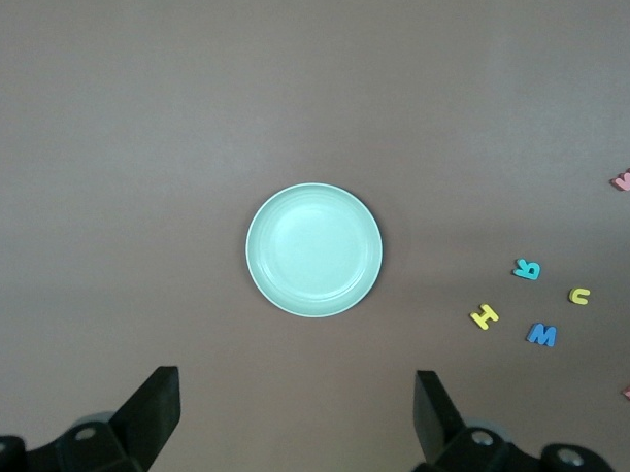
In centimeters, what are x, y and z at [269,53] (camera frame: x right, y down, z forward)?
(-6.5, -26.3, 57.5)

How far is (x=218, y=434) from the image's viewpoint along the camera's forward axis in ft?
2.164

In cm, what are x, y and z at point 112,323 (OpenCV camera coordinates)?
(-32.5, 14.0, 64.4)

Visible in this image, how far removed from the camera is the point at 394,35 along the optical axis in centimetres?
56.2

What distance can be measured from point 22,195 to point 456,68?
0.681 metres

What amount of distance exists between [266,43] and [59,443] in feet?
1.887

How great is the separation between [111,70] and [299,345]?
50.1 centimetres

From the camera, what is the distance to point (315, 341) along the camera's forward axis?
0.628 meters

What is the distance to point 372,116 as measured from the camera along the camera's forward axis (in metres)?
0.578

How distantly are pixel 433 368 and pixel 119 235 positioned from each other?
534 millimetres

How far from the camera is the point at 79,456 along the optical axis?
0.315 feet

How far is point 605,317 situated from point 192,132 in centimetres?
68.7

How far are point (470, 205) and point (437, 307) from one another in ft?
0.533

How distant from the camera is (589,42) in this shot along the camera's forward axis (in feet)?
1.797

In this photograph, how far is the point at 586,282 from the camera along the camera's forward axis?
0.592 metres

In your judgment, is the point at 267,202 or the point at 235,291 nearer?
the point at 267,202

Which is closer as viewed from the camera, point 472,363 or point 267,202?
point 267,202

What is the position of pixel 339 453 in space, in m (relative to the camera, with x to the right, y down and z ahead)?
(0.041, 0.360, 0.651)

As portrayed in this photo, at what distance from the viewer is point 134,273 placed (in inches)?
24.84

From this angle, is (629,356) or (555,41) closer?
(555,41)

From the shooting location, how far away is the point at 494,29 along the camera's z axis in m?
0.553
